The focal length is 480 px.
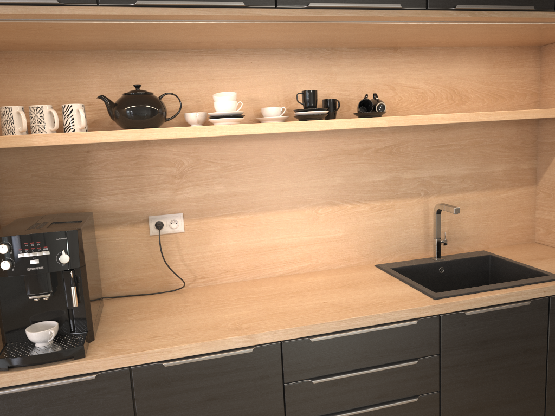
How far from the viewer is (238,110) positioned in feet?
6.25

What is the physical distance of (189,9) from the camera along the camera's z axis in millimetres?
1426

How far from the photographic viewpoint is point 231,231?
7.09ft

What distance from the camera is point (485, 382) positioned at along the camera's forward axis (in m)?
1.91

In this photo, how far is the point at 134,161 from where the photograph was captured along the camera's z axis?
2011 millimetres

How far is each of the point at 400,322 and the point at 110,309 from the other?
1135 millimetres

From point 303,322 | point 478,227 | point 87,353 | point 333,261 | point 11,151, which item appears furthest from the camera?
point 478,227

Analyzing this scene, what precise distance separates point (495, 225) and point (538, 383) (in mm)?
837

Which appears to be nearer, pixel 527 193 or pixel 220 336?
pixel 220 336

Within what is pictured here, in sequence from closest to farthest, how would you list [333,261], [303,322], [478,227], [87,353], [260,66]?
[87,353] < [303,322] < [260,66] < [333,261] < [478,227]

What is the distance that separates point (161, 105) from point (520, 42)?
1.72 meters

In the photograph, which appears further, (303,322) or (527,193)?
(527,193)

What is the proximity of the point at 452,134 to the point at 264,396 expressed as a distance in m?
1.55

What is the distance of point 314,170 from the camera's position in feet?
7.29

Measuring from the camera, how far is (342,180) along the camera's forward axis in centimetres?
227

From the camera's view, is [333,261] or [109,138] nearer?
[109,138]

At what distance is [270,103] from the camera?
2126 mm

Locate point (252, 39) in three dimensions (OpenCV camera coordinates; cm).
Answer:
(-10, -65, 185)

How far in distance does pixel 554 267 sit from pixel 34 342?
211 centimetres

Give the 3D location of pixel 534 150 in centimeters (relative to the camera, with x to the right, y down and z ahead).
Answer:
(135, -30, 253)

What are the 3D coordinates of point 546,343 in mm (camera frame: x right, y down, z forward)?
(1098, 552, 1961)

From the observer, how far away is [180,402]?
1.59 m

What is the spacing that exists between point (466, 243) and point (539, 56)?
1.02 metres
